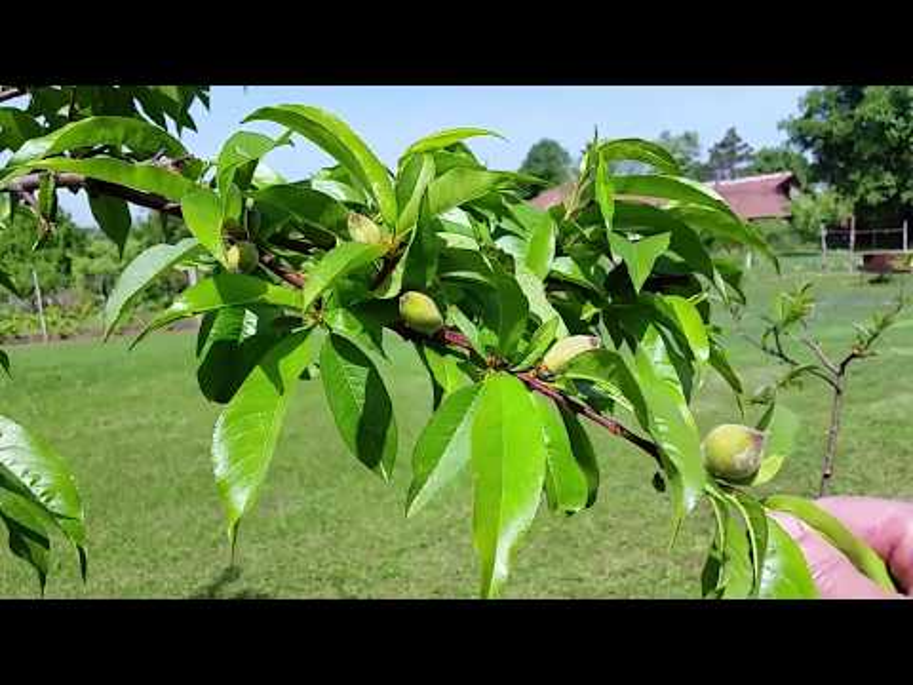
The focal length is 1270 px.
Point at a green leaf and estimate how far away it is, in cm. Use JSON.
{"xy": [505, 474], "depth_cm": 62.2}
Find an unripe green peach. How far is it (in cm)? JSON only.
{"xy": [733, 451], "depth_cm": 65.7}
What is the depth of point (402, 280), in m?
0.66
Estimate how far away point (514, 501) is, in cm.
61.8
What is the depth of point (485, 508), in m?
0.62
